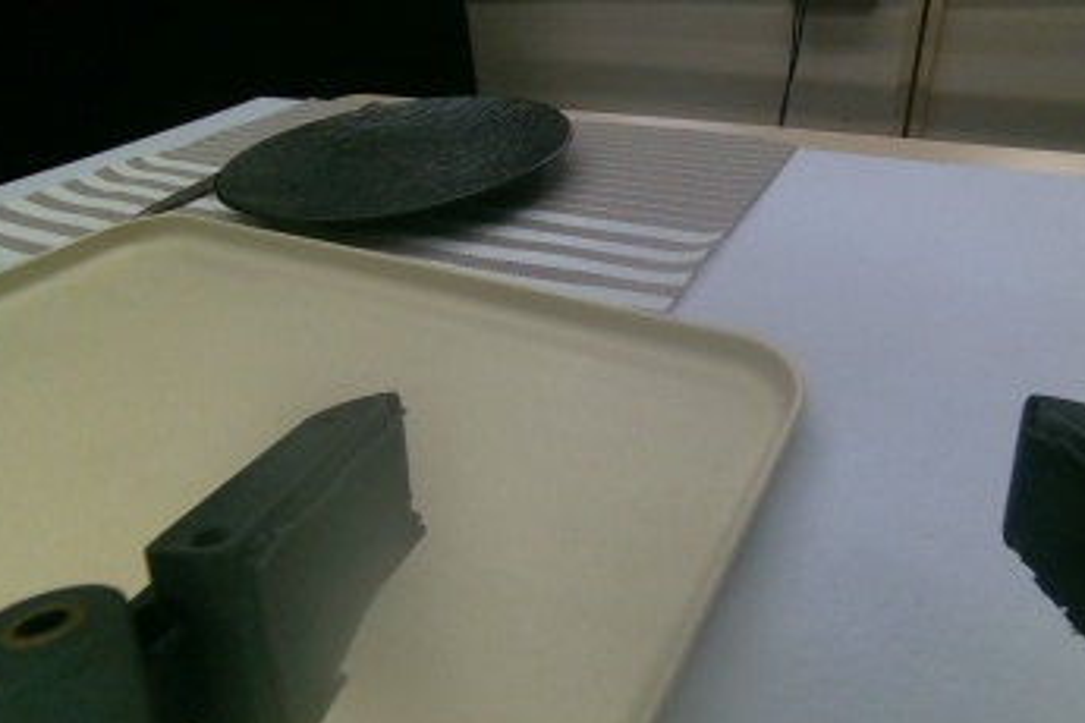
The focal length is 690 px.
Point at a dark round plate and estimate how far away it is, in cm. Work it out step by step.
Location: (388, 161)
Edge pixels: (224, 202), (563, 117)
Size in pixels = √((563 − 224)² + (202 − 117)²) = 349 px
Physical size ≈ 19.8 cm
Depth = focal length × physical size ÷ size in pixels = 690 × 19.8 ÷ 349 = 39.1 cm
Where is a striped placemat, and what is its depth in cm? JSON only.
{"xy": [605, 231], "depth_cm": 34.0}
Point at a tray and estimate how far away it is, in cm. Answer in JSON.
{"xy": [187, 328], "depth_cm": 29.1}
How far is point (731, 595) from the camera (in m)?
0.17
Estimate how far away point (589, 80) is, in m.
1.31
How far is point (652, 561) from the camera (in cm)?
18.1
